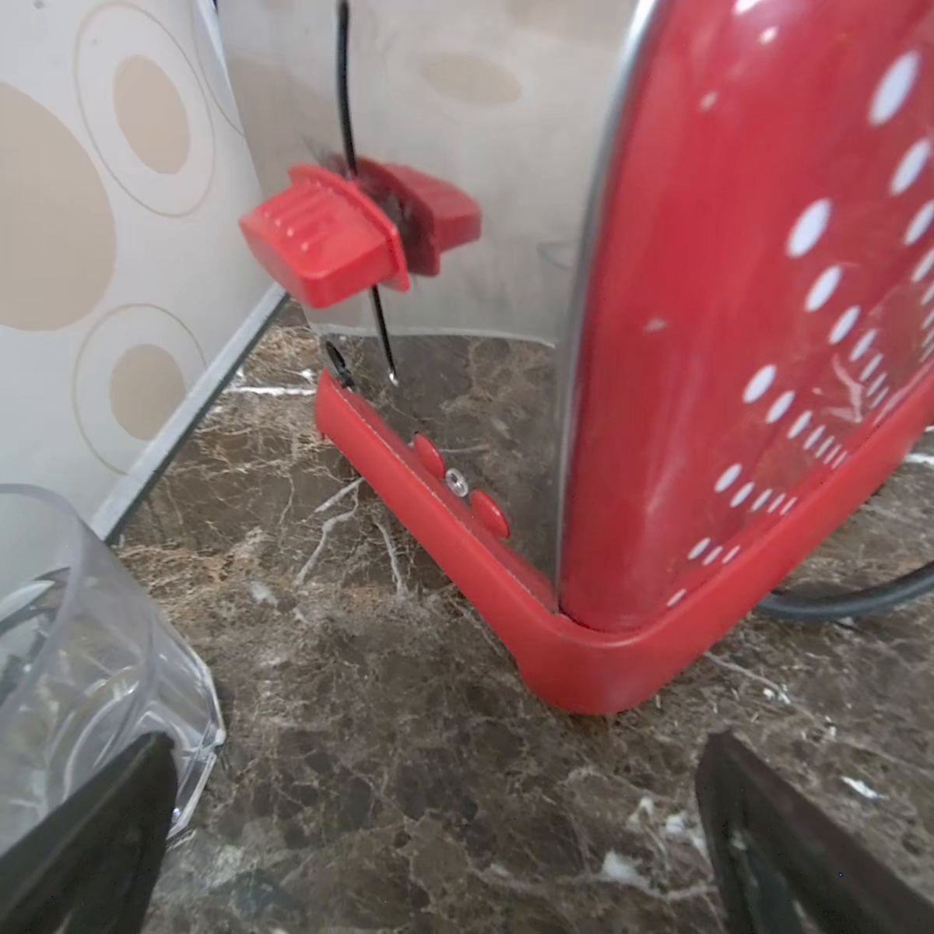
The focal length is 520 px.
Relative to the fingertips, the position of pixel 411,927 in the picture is lower.
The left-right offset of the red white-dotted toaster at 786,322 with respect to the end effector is 5.1 centimeters right.
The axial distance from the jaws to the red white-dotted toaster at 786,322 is 1.5 centimeters.
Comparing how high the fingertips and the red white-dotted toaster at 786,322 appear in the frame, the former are lower.
